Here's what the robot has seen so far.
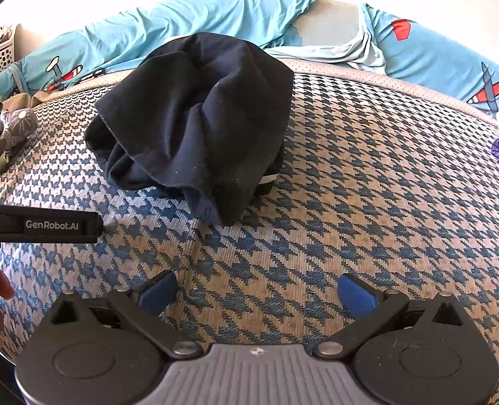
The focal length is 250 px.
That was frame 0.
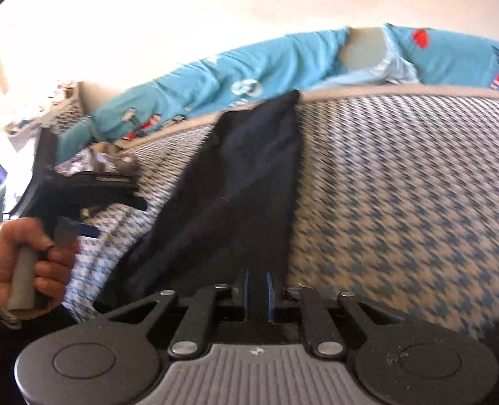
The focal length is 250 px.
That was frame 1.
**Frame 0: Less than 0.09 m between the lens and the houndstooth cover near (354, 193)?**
No

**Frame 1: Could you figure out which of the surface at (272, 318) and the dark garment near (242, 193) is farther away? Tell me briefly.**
The dark garment near (242, 193) is the more distant one.

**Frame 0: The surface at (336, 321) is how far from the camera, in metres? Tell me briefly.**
The camera is 0.127 m from the surface at (336, 321).

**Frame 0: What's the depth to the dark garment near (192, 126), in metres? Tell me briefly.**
0.157 m or so.

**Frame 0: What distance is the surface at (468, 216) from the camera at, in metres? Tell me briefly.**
I'd estimate 0.178 m.

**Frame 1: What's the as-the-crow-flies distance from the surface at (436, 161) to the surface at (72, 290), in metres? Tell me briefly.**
About 0.531 m apart.

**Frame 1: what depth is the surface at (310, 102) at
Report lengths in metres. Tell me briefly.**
About 0.511 m.

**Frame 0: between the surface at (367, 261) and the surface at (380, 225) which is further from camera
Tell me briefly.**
The surface at (380, 225) lies farther out.

